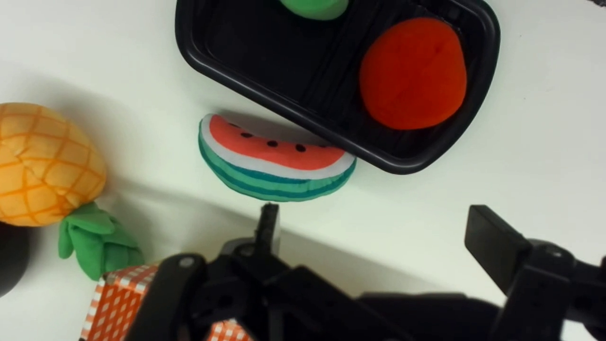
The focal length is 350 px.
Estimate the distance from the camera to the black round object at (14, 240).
11.2 in.
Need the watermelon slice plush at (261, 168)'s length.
4.7 in.
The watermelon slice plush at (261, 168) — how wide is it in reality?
1.9 in.
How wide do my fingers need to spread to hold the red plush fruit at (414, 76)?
2.9 in.
